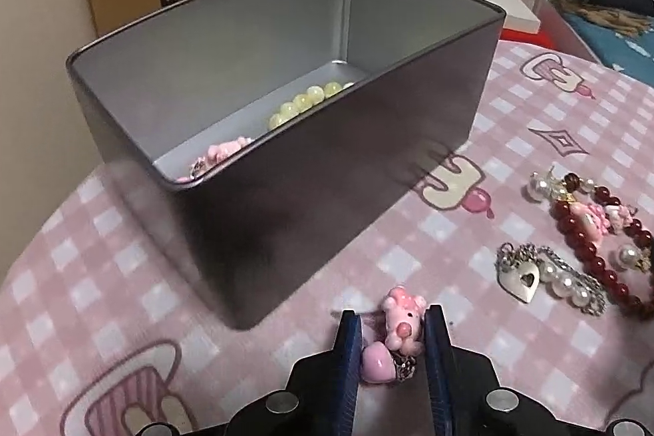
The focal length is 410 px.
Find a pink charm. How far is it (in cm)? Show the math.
Pixel: (379, 370)
Endpoints: (377, 341), (377, 383)
Size in the image = 383 - 341 = 42 px
Physical size ~ 1.3 cm
Distance from the camera = focal length * physical size / size in the image = 410 * 1.3 / 42 = 12.7 cm
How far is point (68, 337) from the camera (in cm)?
11.0
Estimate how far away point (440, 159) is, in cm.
17.9
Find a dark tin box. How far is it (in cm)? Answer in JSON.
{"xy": [201, 72], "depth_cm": 15.6}
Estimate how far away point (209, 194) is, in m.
0.08
